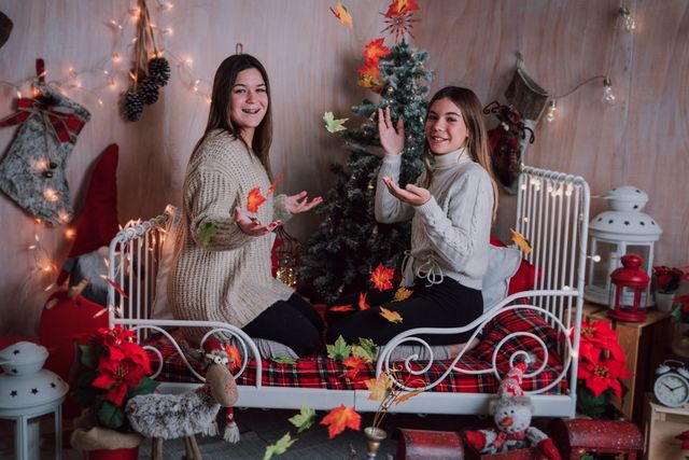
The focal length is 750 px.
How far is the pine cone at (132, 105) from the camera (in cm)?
351.0
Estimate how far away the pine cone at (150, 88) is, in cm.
352.0
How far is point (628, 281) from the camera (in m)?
3.17
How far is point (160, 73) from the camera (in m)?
3.51
